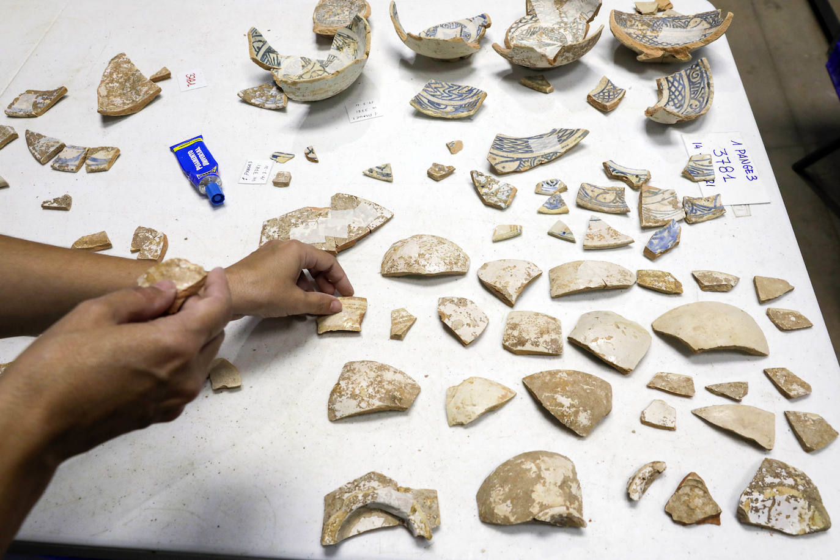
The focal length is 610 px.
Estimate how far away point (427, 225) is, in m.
0.73
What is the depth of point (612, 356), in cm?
61.6
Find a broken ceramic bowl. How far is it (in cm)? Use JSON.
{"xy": [668, 33], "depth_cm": 91.0}
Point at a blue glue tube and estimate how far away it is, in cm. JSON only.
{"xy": [200, 168], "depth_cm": 77.7}
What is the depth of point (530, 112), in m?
0.84
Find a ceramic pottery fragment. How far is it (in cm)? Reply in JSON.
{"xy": [712, 327], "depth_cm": 62.8}
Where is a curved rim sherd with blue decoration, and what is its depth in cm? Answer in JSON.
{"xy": [532, 148], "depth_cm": 78.4}
